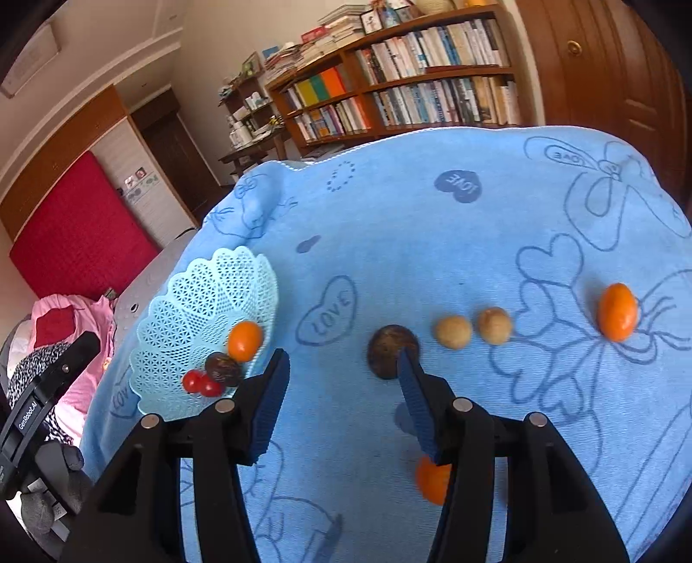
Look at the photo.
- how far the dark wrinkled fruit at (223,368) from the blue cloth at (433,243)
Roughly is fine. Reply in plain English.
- A straight line from the dark wrinkled fruit at (223,368) to the blue cloth at (433,243) would be 24 cm long.
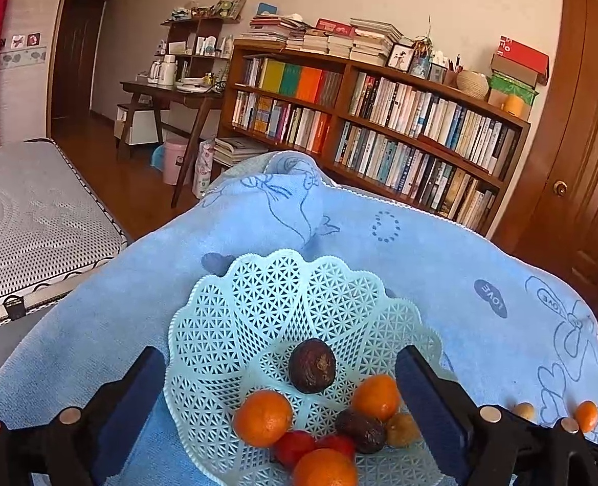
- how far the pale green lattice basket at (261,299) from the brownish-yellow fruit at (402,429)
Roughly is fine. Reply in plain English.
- A straight line from the pale green lattice basket at (261,299) to the brownish-yellow fruit at (402,429) would be 15 cm long.
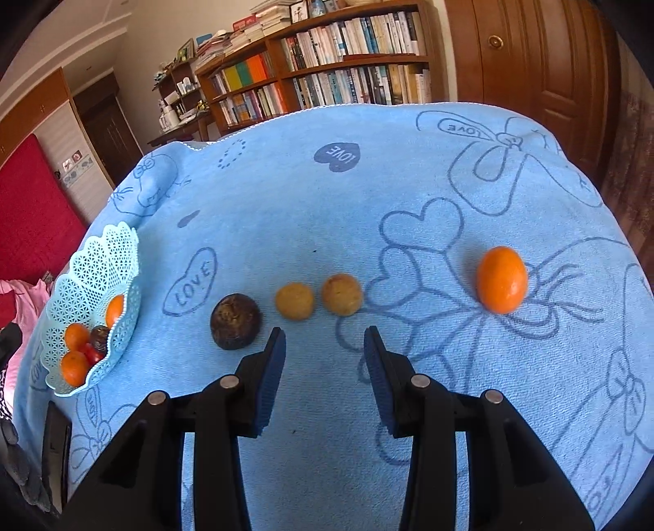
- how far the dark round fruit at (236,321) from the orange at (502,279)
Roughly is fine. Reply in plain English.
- A straight line from the dark round fruit at (236,321) to the orange at (502,279) would be 17 cm long.
